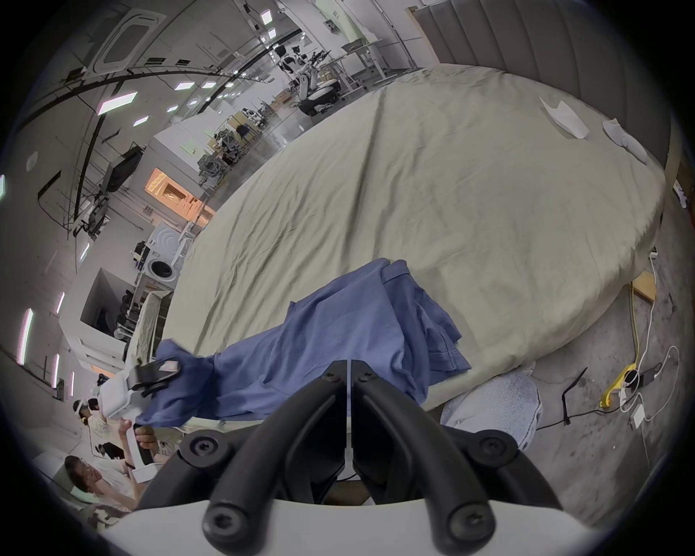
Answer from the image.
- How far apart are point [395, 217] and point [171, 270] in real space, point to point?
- 3164mm
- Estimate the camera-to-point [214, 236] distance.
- 816mm
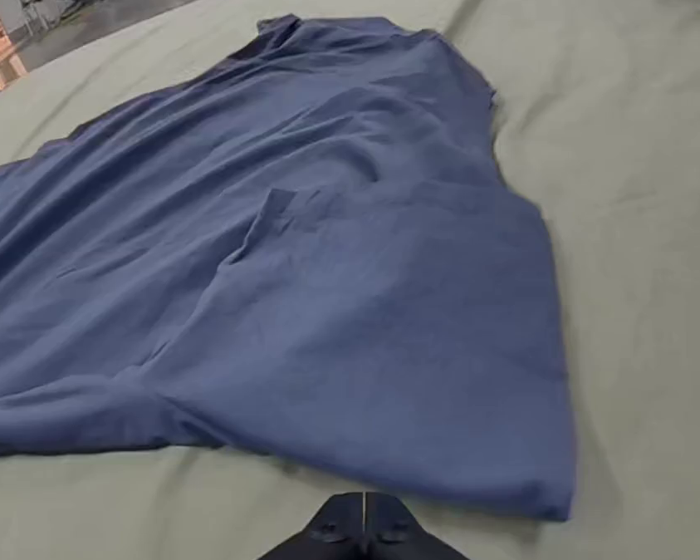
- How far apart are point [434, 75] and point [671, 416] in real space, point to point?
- 323mm
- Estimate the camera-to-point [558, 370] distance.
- 190mm
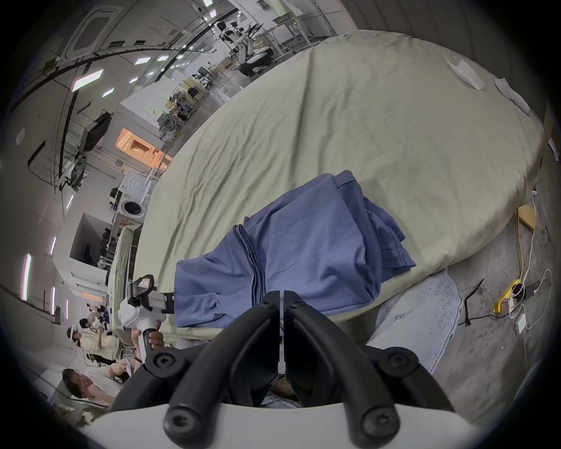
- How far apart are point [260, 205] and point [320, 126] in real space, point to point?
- 197mm
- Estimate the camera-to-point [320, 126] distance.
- 287mm
